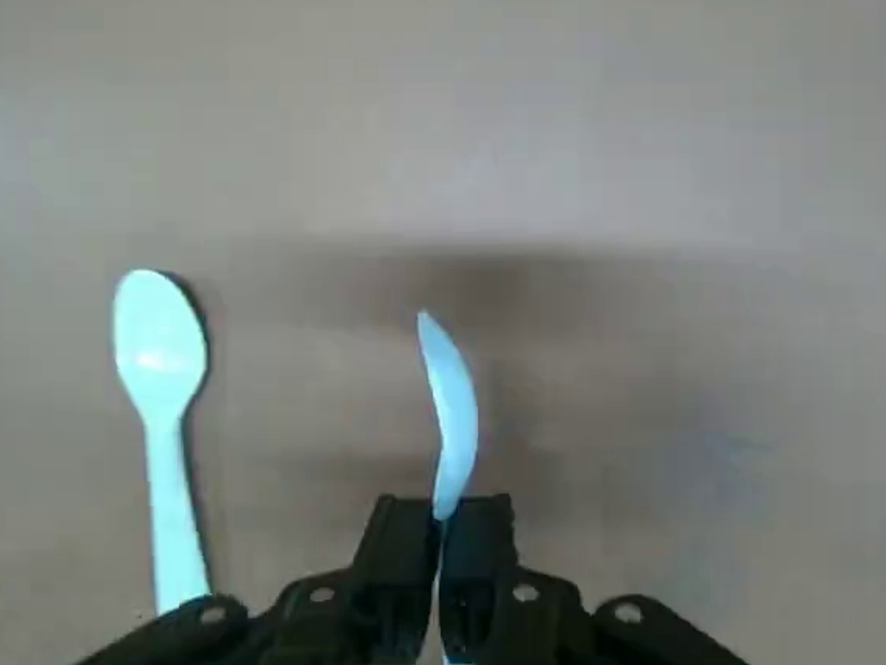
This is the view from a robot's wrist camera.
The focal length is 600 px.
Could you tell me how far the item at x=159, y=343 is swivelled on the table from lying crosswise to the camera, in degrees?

87

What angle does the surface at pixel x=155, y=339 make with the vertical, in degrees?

87

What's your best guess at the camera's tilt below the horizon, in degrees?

79

